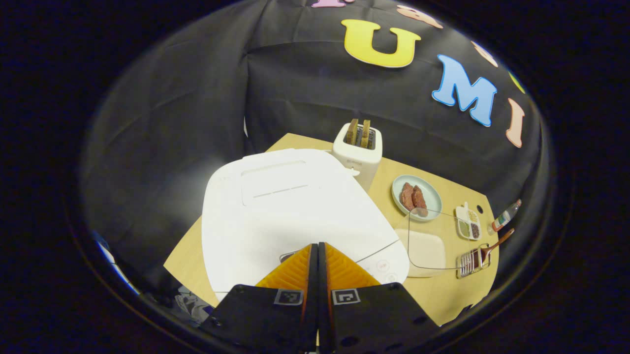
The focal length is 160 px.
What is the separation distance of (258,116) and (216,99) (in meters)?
0.286

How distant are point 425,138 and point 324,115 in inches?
19.43

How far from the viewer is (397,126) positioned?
59.4 cm

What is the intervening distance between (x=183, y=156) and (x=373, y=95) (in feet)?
2.954

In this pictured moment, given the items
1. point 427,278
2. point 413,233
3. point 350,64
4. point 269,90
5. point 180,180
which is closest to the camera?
point 427,278

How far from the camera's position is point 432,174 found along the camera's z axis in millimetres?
629

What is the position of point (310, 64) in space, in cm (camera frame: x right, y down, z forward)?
(-2.4, -59.3, 52.4)

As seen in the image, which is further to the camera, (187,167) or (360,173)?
(187,167)

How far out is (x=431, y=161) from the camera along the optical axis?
0.623 m

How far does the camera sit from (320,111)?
0.672 m

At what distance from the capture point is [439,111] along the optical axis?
45.4 centimetres

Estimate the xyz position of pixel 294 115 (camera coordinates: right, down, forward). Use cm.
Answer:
(-10.9, -37.2, 72.6)

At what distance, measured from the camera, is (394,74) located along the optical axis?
0.442 meters

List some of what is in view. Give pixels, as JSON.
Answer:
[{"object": "rice cooker", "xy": [290, 206]}, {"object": "small grey button", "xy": [286, 255]}]

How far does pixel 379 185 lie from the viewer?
0.552 metres

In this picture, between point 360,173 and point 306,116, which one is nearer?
point 360,173

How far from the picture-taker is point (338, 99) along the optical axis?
608 millimetres

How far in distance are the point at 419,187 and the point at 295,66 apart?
2.675 ft
